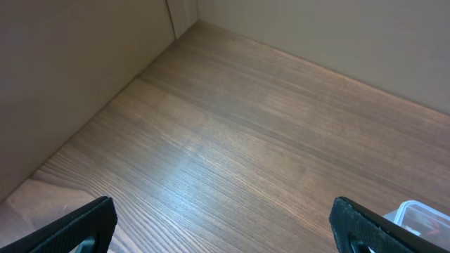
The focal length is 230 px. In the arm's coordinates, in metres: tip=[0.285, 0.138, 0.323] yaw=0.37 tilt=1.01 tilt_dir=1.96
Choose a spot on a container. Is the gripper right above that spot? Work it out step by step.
Container: pixel (419, 218)
Going straight down, the gripper lands at: (231, 251)
Offset right in the image ≈ 0.286 m
Offset up in the image ≈ 0.041 m
Image right, in the arm's axes = (cos(yaw), sin(yaw)) = (cos(0.37), sin(0.37)) = (0.932, 0.362)
Image up, in the arm's axes = (-sin(yaw), cos(yaw)) = (-0.362, 0.932)
Move = offset right × image right + offset up × image up = 0.286 × (0.932, 0.362) + 0.041 × (-0.362, 0.932) = (0.252, 0.142) m
Goal = tip + move = (0.285, 0.138) + (0.252, 0.142) = (0.537, 0.280) m
Distance to move = √(0.252² + 0.142²) = 0.289 m
Lined up (within 0.02 m)? 0.289 ≥ 0.02, so no
